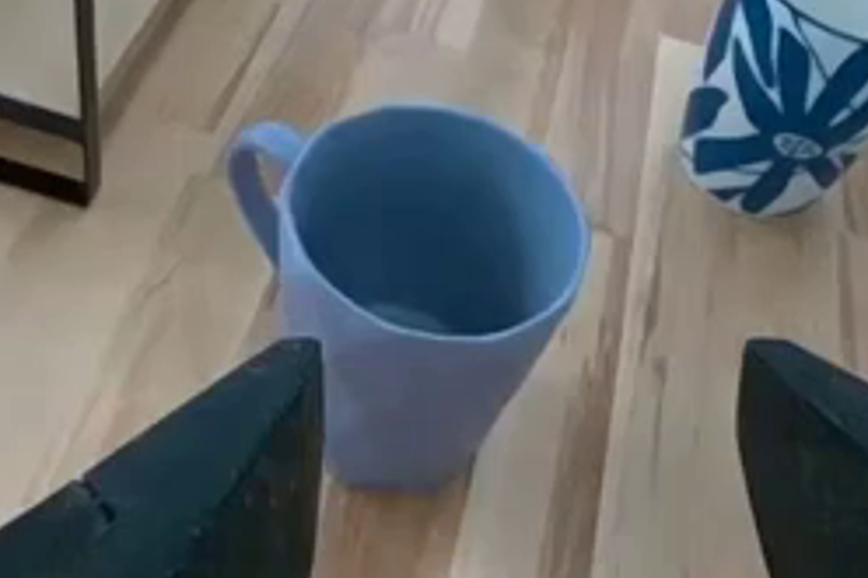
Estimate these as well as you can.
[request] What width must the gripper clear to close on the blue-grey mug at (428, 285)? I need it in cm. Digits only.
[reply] 9.3
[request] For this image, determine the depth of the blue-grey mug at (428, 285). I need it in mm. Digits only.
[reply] 392
